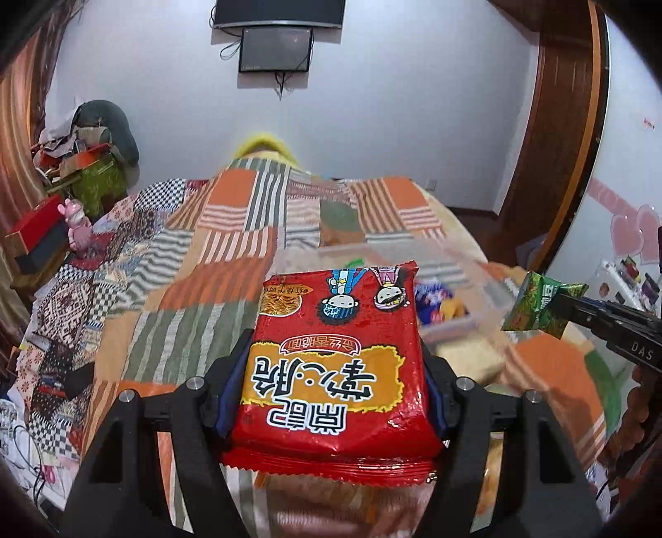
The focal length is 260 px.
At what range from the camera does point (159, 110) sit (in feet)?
3.461

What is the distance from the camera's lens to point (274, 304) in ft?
0.370

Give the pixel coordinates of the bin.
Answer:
(468, 306)

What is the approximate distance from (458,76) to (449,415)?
2.048 metres

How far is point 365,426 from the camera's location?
0.064 m

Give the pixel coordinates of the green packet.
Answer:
(538, 306)

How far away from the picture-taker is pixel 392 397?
7.0 cm

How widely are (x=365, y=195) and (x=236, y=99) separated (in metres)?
1.098

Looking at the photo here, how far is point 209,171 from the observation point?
141.5 cm

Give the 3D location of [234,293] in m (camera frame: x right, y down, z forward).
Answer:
(-0.136, 0.035, 0.337)

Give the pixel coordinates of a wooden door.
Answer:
[555, 124]

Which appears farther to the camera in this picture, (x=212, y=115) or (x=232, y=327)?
(x=212, y=115)

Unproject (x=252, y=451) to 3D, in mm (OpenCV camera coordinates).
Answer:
(-26, 59, 64)

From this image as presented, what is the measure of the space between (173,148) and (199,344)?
1541 mm

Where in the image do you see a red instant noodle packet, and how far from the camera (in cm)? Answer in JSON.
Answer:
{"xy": [337, 356], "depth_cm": 8.5}

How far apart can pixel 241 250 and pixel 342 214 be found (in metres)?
0.271

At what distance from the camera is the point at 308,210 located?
0.610m

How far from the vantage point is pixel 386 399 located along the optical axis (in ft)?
0.230

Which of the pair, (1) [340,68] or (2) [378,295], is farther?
(1) [340,68]

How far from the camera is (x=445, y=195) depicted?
6.345ft
